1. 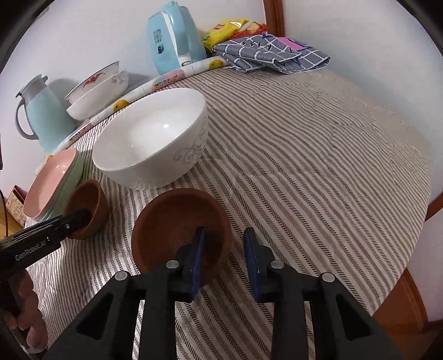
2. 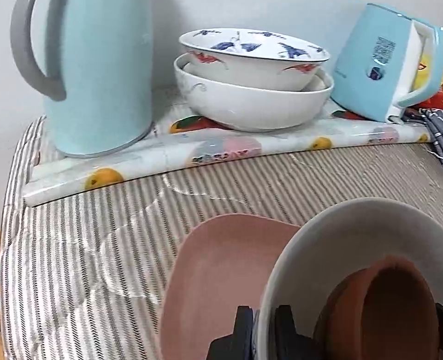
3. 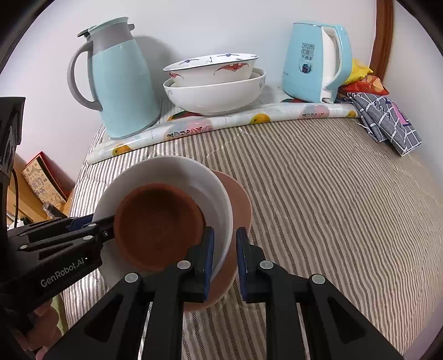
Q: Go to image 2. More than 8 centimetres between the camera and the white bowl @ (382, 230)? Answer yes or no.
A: Yes
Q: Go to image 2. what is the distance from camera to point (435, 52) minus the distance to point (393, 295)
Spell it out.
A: Nineteen centimetres
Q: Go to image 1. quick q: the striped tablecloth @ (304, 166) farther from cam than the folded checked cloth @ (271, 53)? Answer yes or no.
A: No
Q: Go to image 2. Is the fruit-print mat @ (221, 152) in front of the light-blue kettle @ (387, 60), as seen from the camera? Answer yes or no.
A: Yes
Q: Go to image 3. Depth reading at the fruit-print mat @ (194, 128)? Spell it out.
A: Twenty-six centimetres
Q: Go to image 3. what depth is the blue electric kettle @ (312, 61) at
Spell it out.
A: Twenty-four centimetres
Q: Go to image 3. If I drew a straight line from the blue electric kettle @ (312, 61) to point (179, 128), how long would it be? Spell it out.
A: Thirty-one centimetres
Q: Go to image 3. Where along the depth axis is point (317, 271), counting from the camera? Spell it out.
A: Fifteen centimetres
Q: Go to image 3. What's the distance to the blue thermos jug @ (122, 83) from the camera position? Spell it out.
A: Twenty-one centimetres
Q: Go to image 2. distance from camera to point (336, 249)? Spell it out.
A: Twelve centimetres
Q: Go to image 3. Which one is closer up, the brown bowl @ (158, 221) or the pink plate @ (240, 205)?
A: The brown bowl
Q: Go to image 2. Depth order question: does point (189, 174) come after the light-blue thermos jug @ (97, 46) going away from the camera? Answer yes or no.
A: Yes
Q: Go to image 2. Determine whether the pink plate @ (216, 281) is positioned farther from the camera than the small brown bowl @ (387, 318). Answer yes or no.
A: Yes
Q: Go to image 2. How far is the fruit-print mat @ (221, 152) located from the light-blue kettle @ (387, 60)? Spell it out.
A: Thirty centimetres
